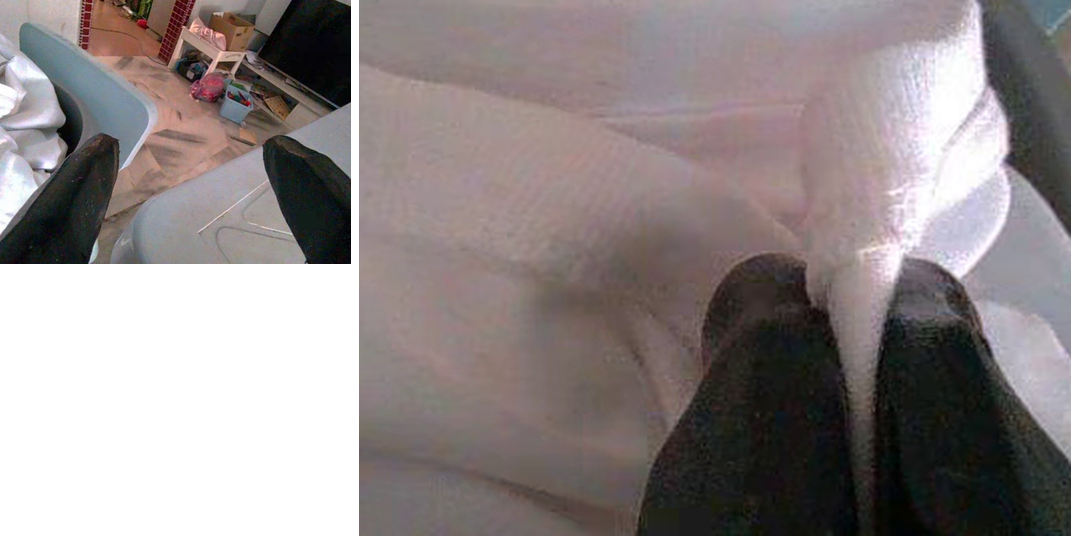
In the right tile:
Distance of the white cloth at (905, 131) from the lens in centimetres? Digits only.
8.3
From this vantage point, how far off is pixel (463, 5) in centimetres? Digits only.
10.6
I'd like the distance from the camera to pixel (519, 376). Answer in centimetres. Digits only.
9.7
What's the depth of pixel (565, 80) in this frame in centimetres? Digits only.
10.7
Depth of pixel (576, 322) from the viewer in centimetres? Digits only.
10.1
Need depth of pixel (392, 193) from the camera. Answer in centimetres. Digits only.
9.9
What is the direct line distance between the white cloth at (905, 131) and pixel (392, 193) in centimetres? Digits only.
6.0
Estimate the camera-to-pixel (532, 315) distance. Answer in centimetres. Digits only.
10.0
